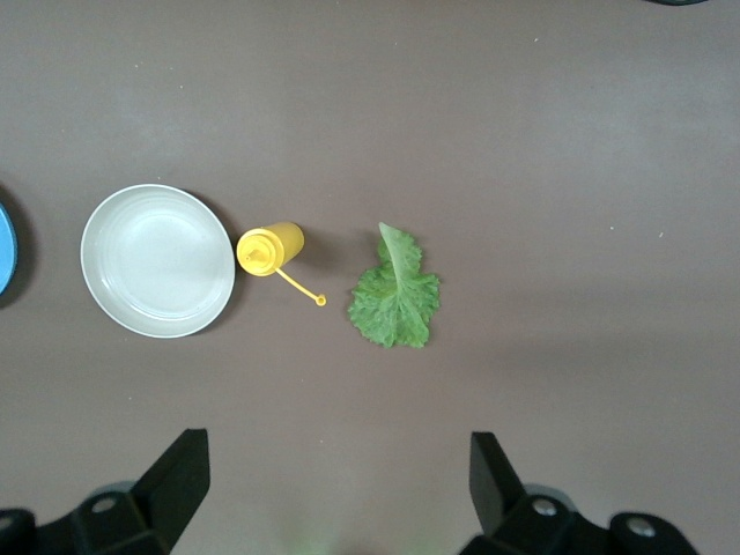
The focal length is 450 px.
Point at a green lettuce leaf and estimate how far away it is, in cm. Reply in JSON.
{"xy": [394, 305], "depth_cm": 57.6}
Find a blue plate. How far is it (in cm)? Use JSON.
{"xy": [8, 248], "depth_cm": 57.2}
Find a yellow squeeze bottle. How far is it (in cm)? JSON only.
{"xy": [268, 248], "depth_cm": 43.0}
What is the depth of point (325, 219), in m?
0.574
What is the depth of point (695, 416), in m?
0.618
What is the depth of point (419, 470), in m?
0.644
